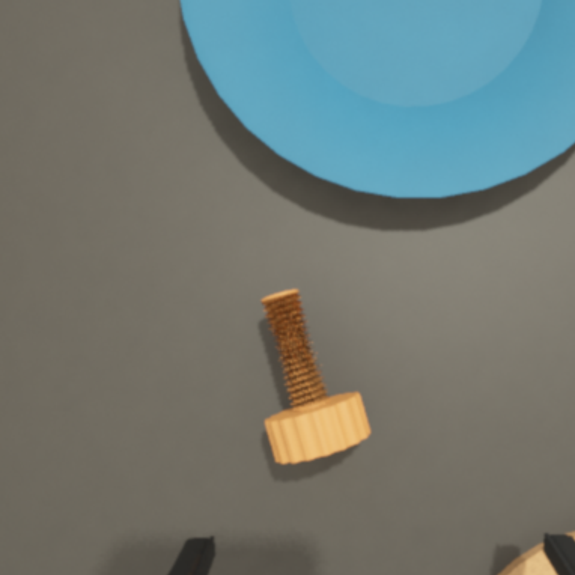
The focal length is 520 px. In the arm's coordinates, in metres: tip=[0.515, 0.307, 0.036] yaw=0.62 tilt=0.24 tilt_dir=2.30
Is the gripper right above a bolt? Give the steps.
Bolt: pixel (309, 396)
Spot straight below the gripper: (374, 508)
Offset right in the image ≈ -0.019 m
Offset up in the image ≈ 0.038 m
Image right, in the arm's axes = (cos(yaw), sin(yaw)) = (cos(0.62), sin(0.62)) = (0.814, 0.581)
Image up, in the arm's axes = (-sin(yaw), cos(yaw)) = (-0.581, 0.814)
Move = offset right × image right + offset up × image up = -0.019 × (0.814, 0.581) + 0.038 × (-0.581, 0.814) = (-0.038, 0.020) m
Goal = tip + move = (0.515, 0.307) + (-0.038, 0.020) = (0.477, 0.327) m
Length of the move = √((-0.038)² + 0.020²) = 0.043 m
Lined up (within 0.02 m)? 0.043 ≥ 0.02, so no
